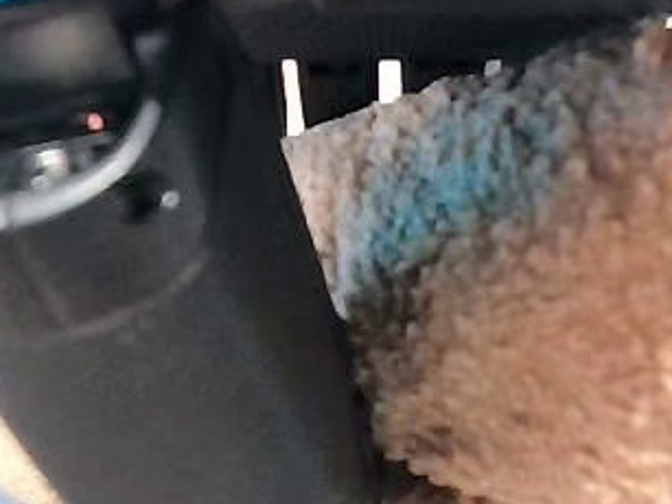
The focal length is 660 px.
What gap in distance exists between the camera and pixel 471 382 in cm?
6.8

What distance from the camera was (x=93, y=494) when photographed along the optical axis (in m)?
0.06

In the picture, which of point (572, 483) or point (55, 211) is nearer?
point (55, 211)

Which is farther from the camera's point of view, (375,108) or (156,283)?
(375,108)

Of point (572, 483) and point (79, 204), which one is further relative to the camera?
point (572, 483)

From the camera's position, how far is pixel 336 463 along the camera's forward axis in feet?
0.22

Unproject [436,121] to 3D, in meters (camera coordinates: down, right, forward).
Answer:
(-0.014, 0.011, 0.069)

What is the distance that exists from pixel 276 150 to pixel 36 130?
2.0 centimetres

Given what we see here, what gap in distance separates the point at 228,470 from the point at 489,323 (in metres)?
0.03

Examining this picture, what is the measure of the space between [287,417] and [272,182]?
0.86 inches

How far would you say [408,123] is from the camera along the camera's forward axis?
0.07 m

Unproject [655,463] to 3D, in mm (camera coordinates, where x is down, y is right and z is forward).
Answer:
(21, 32, 64)

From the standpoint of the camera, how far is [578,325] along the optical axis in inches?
2.47

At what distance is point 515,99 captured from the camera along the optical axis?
0.211 feet

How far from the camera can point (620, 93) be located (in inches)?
2.32

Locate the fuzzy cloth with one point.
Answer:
[600,314]

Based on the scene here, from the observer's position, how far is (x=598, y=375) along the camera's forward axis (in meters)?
0.06
